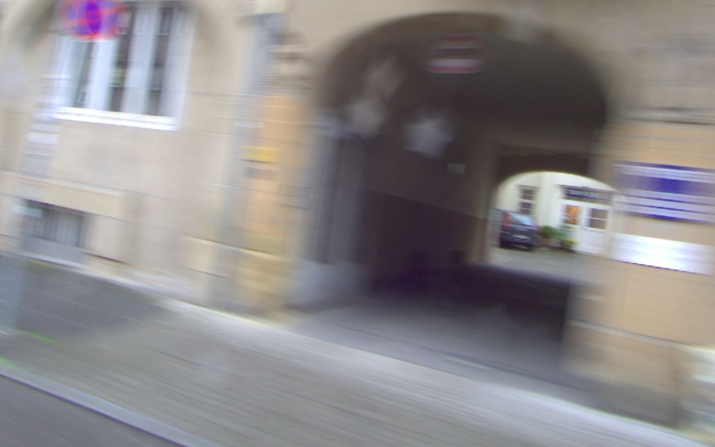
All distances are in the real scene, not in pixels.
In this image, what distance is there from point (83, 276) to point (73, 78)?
9.15 ft

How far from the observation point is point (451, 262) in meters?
15.1

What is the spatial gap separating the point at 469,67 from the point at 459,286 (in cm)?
598

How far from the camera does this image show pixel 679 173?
5.03 metres

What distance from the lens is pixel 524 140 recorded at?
1660cm

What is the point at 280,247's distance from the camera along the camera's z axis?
21.5 ft

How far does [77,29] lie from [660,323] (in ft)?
17.3

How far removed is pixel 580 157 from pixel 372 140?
10791 mm

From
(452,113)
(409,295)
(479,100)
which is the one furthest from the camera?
(452,113)

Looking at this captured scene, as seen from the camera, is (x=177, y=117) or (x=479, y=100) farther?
(x=479, y=100)

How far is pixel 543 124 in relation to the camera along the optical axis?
13.8 meters

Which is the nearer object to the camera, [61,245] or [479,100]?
[61,245]

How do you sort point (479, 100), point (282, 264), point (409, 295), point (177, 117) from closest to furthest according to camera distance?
point (282, 264)
point (177, 117)
point (409, 295)
point (479, 100)

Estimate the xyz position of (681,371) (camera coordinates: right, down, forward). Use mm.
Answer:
(2448, 1073, 4930)

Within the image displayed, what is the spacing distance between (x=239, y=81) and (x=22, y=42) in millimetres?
4031

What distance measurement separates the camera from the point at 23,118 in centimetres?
851

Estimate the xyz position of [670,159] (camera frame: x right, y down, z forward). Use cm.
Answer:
(246, -49, 505)

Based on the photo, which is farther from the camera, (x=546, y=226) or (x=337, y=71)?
(x=546, y=226)

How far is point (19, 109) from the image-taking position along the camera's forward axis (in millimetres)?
8532

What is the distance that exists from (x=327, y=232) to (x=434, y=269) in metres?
5.82

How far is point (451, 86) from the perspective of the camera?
11489 millimetres

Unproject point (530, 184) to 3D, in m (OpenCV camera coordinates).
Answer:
(8.25, -1.83, 30.36)

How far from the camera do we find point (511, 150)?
1802 cm
